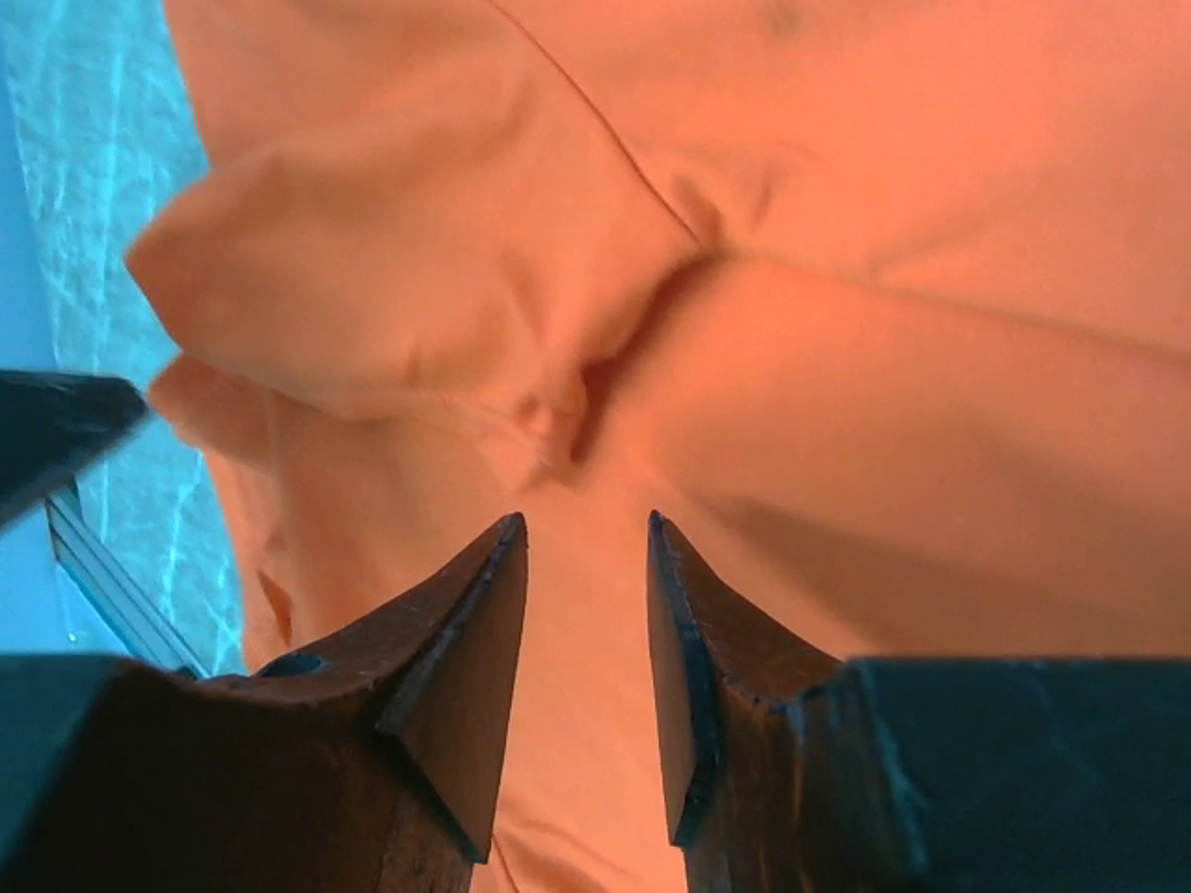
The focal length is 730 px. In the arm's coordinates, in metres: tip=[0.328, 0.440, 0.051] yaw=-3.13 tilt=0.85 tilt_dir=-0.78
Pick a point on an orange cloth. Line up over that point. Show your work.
Orange cloth: pixel (816, 279)
Where the gripper would land: (668, 491)
Offset right in the image ≈ 0.033 m
Offset up in the image ≈ 0.050 m
Image right, in the arm's axes = (cos(yaw), sin(yaw)) = (cos(-3.13), sin(-3.13)) = (-1.000, -0.012)
Image up, in the arm's axes = (-sin(yaw), cos(yaw)) = (0.012, -1.000)
Move = offset right × image right + offset up × image up = 0.033 × (-1.000, -0.012) + 0.050 × (0.012, -1.000) = (-0.032, -0.050) m
Target = tip + move = (0.328, 0.440) + (-0.032, -0.050) = (0.296, 0.390) m
Length of the move = √((-0.032)² + (-0.050)²) = 0.059 m
Lined up to begin with (within 0.02 m)? 0.059 ≥ 0.02, so no
